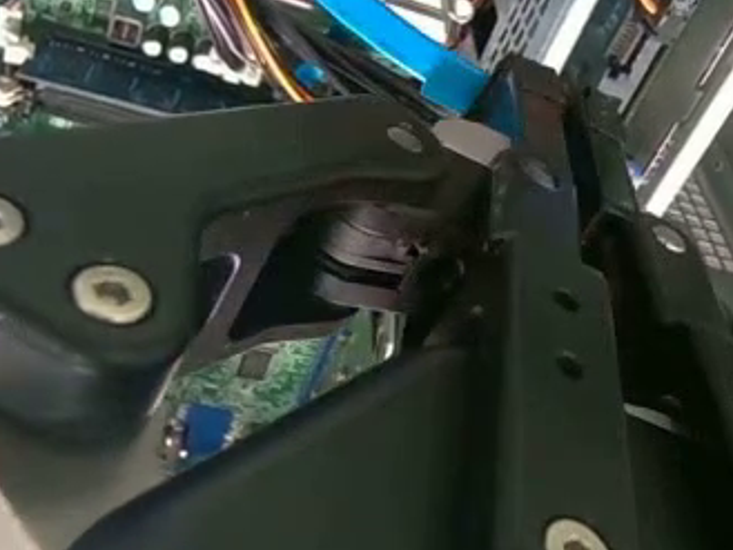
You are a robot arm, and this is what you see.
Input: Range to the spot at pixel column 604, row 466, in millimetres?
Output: ~74 millimetres
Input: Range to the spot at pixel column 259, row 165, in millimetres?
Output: ~97 millimetres
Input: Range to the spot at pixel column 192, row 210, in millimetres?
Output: ~87 millimetres
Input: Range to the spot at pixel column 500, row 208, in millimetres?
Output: ~110 millimetres
